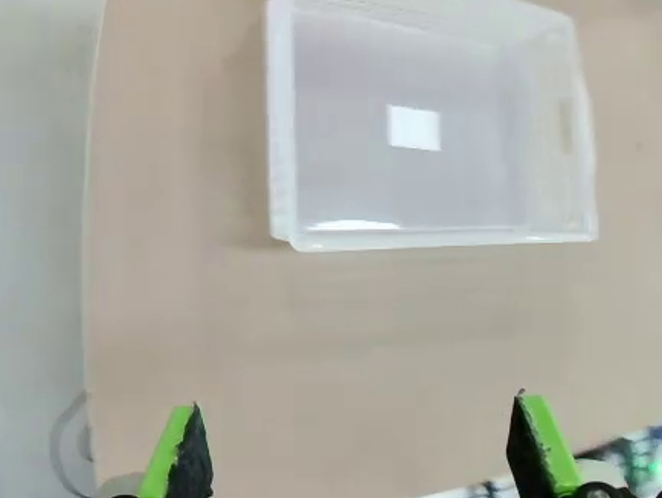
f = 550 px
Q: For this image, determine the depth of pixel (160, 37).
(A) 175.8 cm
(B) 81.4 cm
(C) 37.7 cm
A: C
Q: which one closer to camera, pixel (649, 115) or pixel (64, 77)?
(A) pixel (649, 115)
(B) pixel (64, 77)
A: A
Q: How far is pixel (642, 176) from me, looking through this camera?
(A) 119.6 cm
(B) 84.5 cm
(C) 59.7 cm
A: C
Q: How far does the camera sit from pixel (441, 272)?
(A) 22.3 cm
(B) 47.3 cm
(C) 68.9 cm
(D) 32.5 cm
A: B
